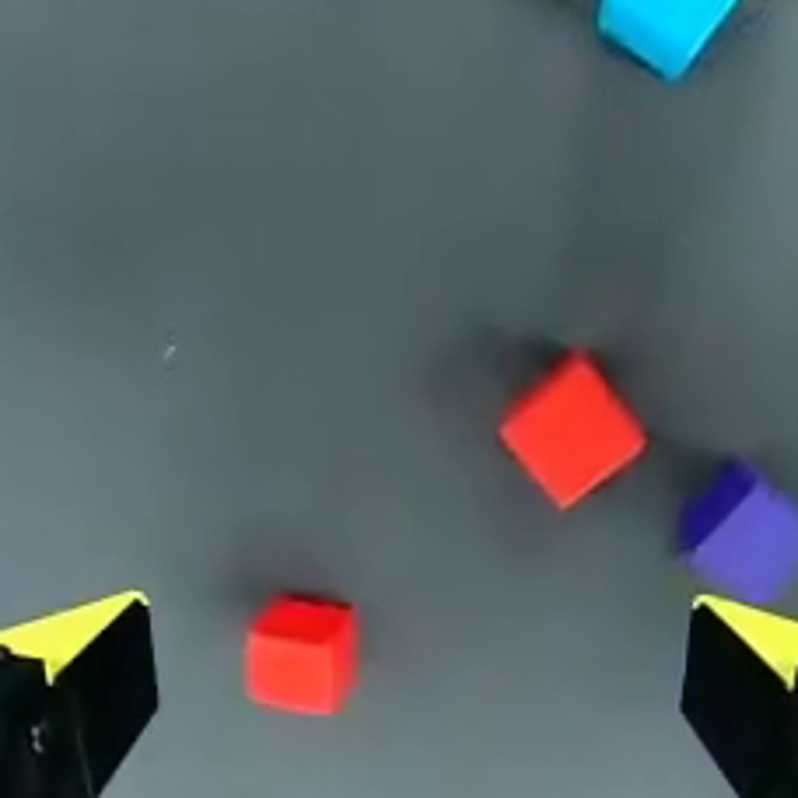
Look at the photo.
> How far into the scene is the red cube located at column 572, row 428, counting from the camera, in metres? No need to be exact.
0.20
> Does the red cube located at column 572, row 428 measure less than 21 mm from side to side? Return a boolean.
false
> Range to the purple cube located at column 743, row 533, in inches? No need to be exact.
8
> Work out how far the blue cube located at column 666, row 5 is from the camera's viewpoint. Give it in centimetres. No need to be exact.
18
